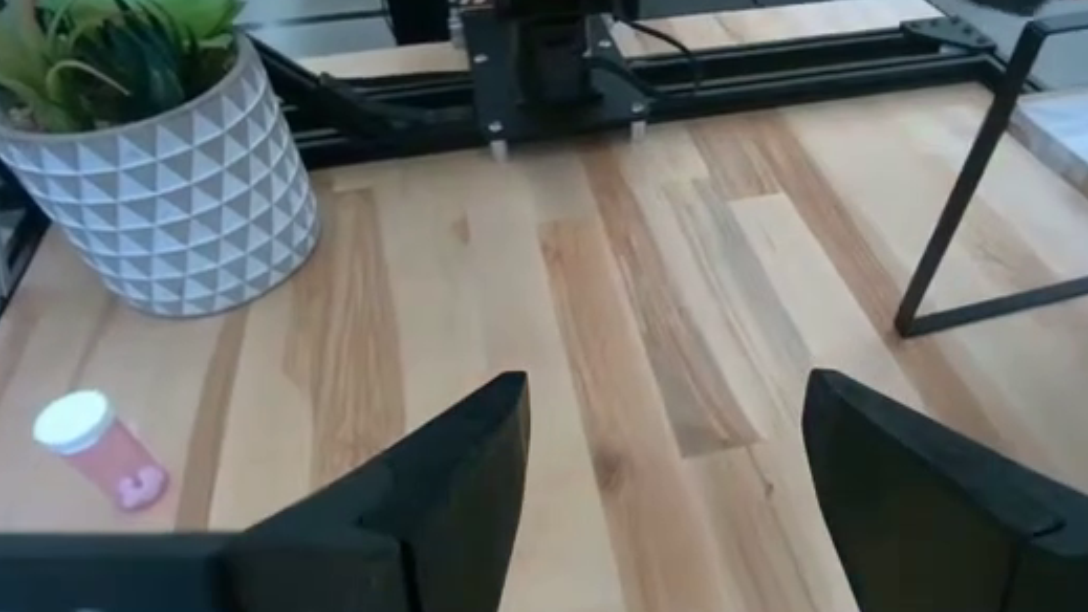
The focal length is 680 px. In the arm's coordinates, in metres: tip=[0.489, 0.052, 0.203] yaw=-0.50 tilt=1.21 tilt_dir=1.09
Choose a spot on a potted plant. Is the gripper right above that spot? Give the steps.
Potted plant: at (133, 114)
Where the gripper would land: below the image
Error right in the image ≈ -0.240 m
Error up in the image ≈ 0.224 m
Image right, in the arm's axes = (cos(yaw), sin(yaw)) = (cos(-0.50), sin(-0.50)) = (0.878, -0.479)
Image up, in the arm's axes = (-sin(yaw), cos(yaw)) = (0.479, 0.878)
Move = error right × image right + error up × image up = -0.240 × (0.878, -0.479) + 0.224 × (0.479, 0.878) = (-0.103, 0.312) m
New position = tip + move = (0.489, 0.052) + (-0.103, 0.312) = (0.386, 0.364) m
Distance to move = √((-0.103)² + 0.312²) = 0.329 m
Lined up (within 0.02 m)? 0.329 ≥ 0.02, so no
